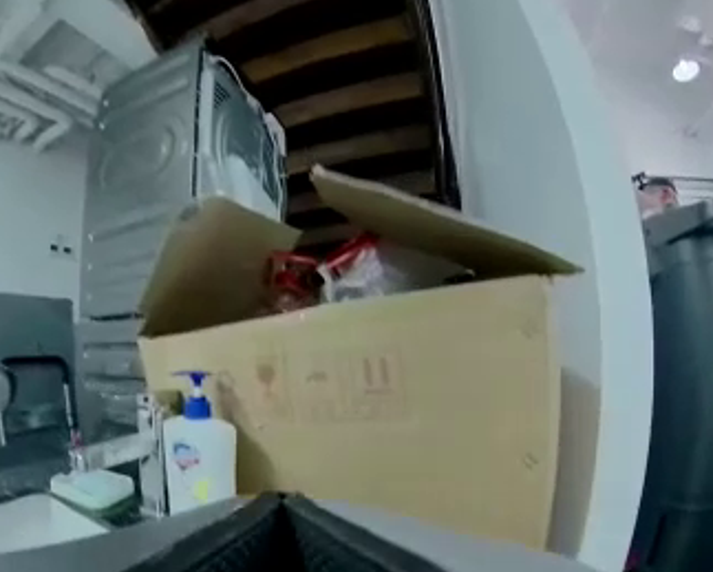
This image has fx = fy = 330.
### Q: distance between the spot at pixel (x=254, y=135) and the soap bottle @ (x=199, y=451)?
Roughly 42.4 in.

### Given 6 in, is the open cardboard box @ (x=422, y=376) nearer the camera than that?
No.

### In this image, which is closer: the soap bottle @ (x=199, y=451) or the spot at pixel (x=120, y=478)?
The soap bottle @ (x=199, y=451).

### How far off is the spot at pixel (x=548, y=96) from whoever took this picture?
Roughly 23.3 in.

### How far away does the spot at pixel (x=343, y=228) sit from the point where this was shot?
Roughly 93.3 in.

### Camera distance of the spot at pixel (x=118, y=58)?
Roughly 60.5 in.

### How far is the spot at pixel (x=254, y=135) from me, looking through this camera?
Roughly 43.1 in.

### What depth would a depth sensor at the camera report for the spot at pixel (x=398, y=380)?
Roughly 12.3 in.

